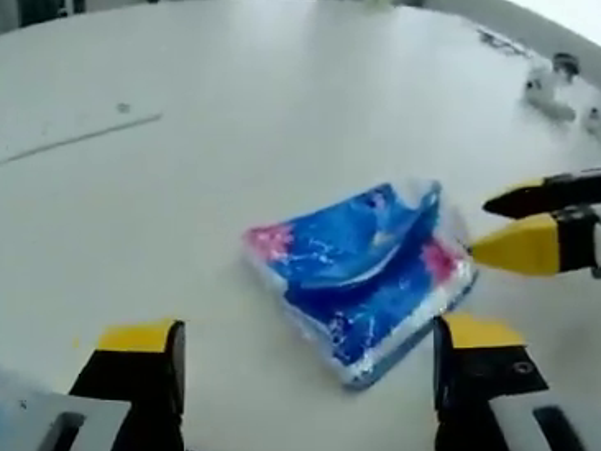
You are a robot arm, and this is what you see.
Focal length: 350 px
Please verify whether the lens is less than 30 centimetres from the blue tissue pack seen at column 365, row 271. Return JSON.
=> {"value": true}
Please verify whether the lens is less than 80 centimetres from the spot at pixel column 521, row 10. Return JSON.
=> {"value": false}
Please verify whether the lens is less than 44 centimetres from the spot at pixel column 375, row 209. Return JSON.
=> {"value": true}
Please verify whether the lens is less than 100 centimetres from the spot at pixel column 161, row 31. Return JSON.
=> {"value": true}
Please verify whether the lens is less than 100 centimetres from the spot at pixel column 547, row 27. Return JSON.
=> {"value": false}
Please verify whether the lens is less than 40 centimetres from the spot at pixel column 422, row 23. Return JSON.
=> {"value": false}
